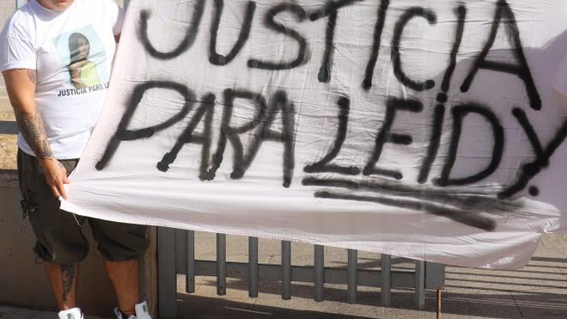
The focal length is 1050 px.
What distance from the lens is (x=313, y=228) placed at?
4.73m

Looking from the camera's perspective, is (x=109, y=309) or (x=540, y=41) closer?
(x=540, y=41)

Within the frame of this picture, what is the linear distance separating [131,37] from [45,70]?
46 cm

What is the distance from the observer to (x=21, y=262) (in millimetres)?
5681

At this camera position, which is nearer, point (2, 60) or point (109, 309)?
point (2, 60)

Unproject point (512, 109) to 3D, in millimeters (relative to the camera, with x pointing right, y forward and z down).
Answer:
(1019, 4609, -222)

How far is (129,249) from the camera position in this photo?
16.6 ft

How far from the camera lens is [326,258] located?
264 inches

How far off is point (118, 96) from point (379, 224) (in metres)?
1.34

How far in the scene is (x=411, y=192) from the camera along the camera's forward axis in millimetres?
4664

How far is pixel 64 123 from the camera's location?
189 inches

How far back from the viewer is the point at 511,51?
4.62m

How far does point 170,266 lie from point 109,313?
1.36 feet

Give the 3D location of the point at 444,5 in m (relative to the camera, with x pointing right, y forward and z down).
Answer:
(0.73, 4.72, -0.70)

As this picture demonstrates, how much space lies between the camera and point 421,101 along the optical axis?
473 cm

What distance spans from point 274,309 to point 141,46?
1652 millimetres

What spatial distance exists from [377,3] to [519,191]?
1075mm

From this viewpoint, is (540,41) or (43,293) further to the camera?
(43,293)

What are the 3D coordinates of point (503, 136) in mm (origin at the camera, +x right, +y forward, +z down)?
(981, 4614, -103)

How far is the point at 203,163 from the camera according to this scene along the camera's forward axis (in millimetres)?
4879

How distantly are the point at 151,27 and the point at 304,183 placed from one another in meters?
1.04
